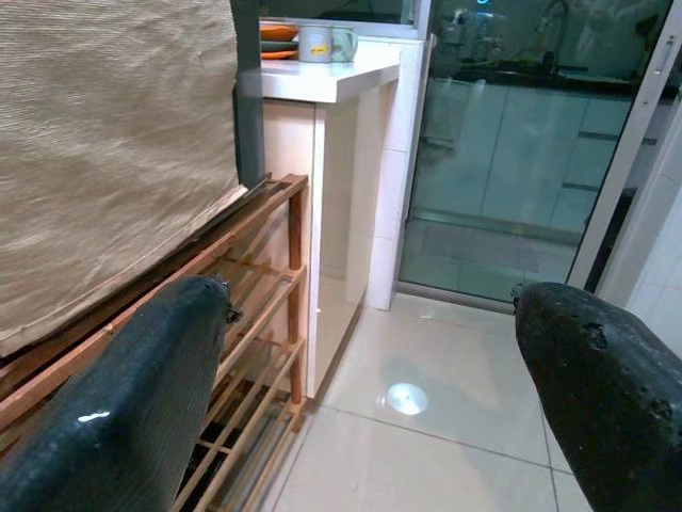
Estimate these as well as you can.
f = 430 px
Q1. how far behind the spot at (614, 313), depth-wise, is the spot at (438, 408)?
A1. 967 mm

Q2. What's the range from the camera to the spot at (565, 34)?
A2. 1039 mm

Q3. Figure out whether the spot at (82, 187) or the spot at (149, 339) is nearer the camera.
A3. The spot at (149, 339)

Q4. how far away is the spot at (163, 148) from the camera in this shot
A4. 405 mm

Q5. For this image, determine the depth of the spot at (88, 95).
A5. 319 mm

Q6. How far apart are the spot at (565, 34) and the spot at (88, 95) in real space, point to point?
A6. 1098 mm

